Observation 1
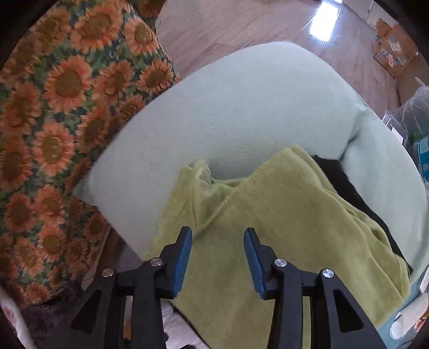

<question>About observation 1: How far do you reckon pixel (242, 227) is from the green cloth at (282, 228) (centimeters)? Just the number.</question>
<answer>2.7</answer>
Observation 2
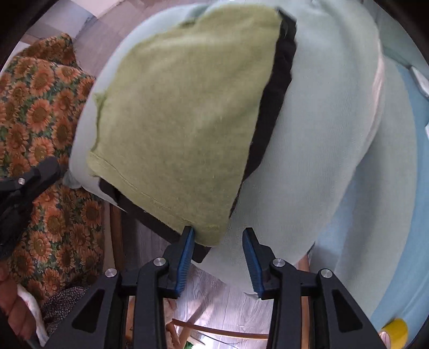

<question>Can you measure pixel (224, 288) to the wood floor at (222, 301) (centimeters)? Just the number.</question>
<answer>8.1</answer>
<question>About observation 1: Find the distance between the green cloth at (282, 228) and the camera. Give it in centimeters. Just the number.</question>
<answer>10.2</answer>
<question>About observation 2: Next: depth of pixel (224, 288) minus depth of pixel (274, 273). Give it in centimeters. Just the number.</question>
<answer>56.2</answer>
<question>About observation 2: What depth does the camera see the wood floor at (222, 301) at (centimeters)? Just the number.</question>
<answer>64.1</answer>
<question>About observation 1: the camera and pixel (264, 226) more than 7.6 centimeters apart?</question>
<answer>Yes.</answer>
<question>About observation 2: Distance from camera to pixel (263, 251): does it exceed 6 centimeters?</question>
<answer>Yes.</answer>
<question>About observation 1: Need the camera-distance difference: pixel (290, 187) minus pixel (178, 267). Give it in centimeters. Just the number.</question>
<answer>2.9</answer>
